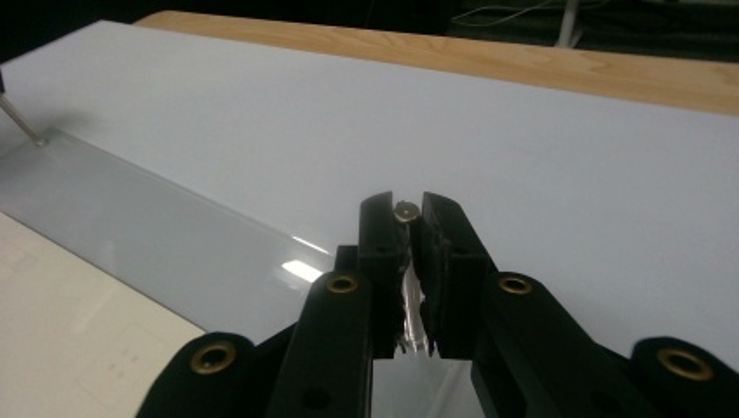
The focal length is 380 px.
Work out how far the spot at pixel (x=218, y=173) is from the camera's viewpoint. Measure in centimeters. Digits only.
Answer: 22.3
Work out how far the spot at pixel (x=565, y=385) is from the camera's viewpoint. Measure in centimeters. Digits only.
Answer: 5.0
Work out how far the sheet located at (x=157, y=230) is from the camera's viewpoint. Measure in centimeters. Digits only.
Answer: 19.8
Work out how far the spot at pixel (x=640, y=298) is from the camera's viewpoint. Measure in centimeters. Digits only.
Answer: 13.5
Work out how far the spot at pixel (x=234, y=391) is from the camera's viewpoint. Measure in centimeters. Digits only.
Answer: 5.2
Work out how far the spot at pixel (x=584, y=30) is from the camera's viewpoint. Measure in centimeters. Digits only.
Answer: 150.3
